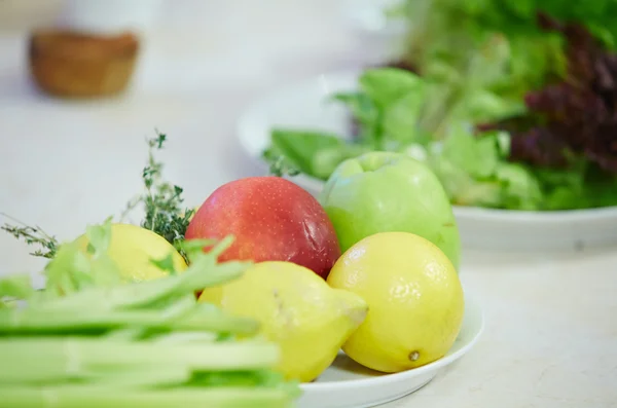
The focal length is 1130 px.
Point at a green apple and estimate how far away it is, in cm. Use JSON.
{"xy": [390, 201], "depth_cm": 64.6}
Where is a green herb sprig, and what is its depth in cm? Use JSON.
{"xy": [160, 199], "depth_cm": 66.1}
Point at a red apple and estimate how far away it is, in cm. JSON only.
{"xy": [268, 223], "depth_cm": 58.6}
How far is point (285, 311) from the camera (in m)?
0.53
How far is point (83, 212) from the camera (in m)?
0.93
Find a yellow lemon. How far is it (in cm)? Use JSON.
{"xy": [292, 312], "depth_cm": 53.1}
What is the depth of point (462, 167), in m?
0.90
